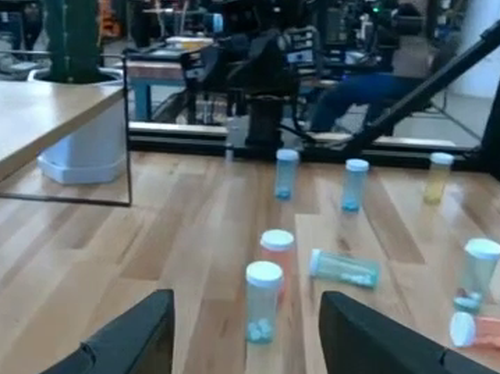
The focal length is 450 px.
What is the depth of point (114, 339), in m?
0.076
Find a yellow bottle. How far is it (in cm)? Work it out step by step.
Location: (442, 160)
Edge pixels: (433, 203), (443, 154)
Apparent span = √((443 - 433)² + (203 - 154)²) = 50 px
Physical span ≈ 6.6 cm
Distance from the camera = focal length · physical span / apparent span = 450 · 6.6 / 50 = 59.4 cm
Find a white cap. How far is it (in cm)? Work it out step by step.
Location: (262, 271)
Edge pixels: (247, 275), (282, 275)
Apparent span = 282 - 247 = 35 px
Physical span ≈ 2.5 cm
Distance from the camera = focal length · physical span / apparent span = 450 · 2.5 / 35 = 32.1 cm
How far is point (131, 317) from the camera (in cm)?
8.7
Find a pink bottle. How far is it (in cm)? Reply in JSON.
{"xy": [477, 332], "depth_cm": 35.6}
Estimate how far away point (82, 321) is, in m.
0.369
